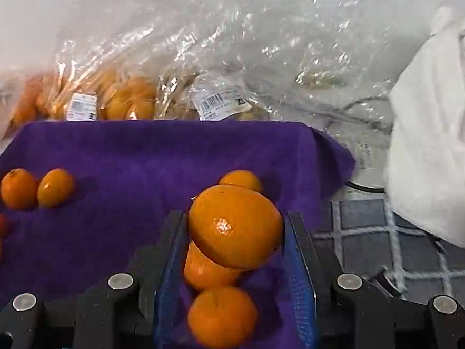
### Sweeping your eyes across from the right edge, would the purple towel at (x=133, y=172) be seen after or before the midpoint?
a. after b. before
a

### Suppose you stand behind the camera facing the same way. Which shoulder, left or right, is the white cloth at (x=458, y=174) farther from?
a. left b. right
a

